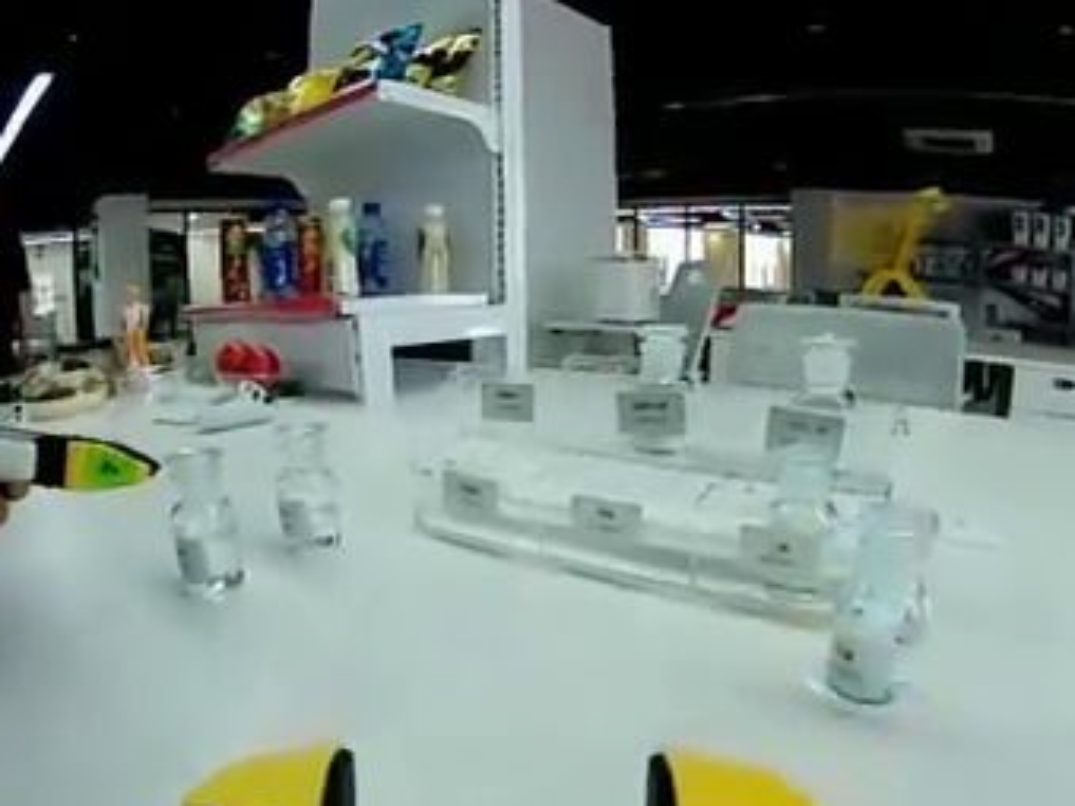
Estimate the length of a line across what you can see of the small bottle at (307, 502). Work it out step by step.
Actual size ~ 8.4 cm
Opposite edges: (303, 426), (310, 544)
Size in pixels = sqrt((310 - 303)**2 + (544 - 426)**2) = 118 px
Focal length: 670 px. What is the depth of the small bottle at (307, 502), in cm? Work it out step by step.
Depth = focal length * actual size / size in pixels = 670 * 8.4 / 118 = 47.7 cm
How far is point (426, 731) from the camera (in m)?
0.268
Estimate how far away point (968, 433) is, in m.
0.778
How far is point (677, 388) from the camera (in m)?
0.438
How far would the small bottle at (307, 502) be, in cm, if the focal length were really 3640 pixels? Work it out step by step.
Depth = focal length * actual size / size in pixels = 3640 * 8.4 / 118 = 259.1 cm
